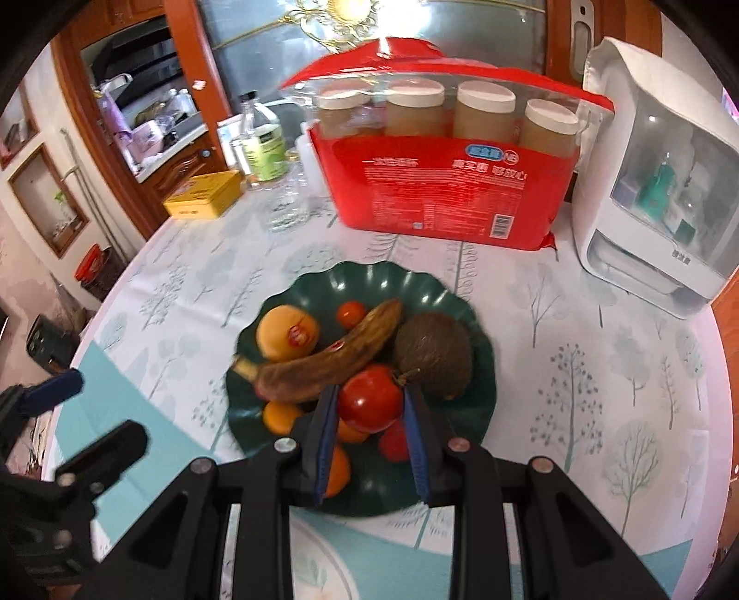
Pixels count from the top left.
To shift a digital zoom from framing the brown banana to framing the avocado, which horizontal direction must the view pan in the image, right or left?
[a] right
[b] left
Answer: a
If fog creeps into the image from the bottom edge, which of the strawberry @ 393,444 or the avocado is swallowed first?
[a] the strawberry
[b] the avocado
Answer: a
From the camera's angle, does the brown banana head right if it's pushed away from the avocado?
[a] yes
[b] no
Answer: b
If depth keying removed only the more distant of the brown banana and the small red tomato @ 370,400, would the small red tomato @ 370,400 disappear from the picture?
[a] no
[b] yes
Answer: a
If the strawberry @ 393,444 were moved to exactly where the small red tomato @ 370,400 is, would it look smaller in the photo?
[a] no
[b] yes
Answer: a
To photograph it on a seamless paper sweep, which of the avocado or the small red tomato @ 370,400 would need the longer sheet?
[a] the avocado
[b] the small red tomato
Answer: a
